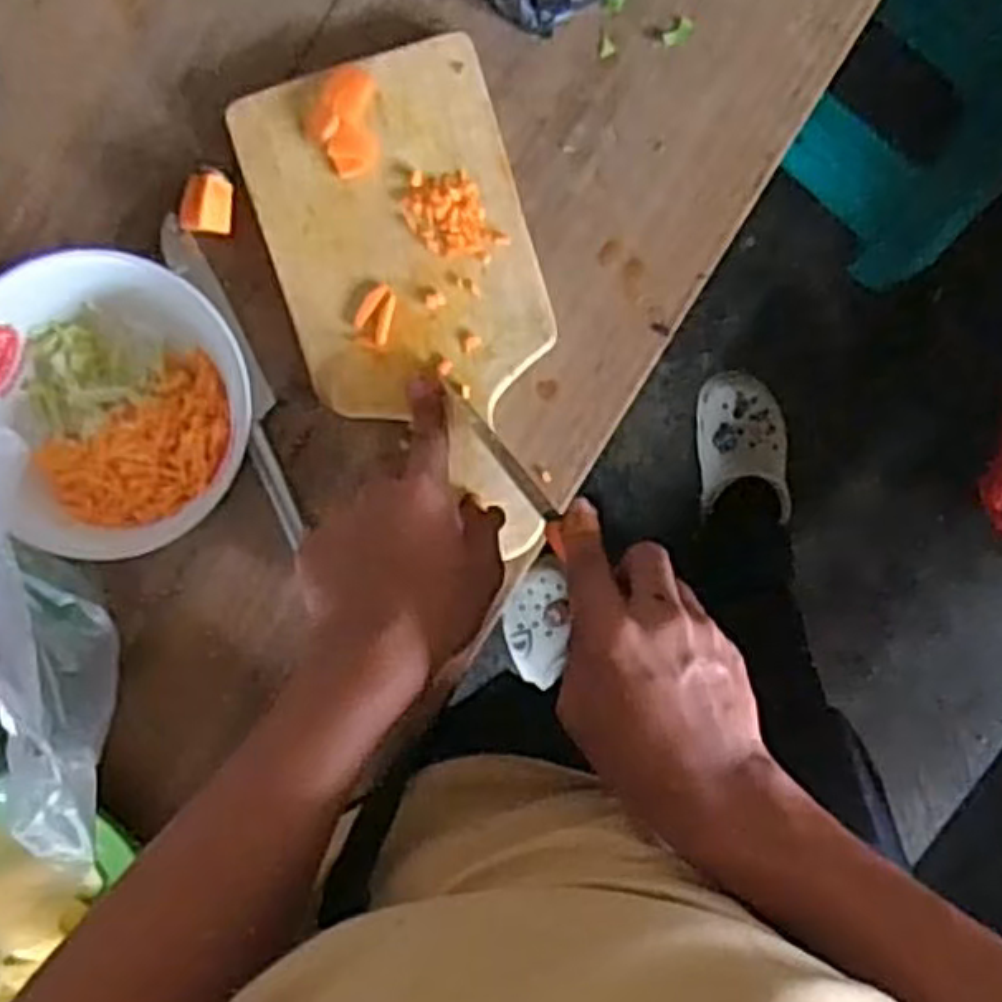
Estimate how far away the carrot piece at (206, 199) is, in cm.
58.1
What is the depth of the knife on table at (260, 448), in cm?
59.5
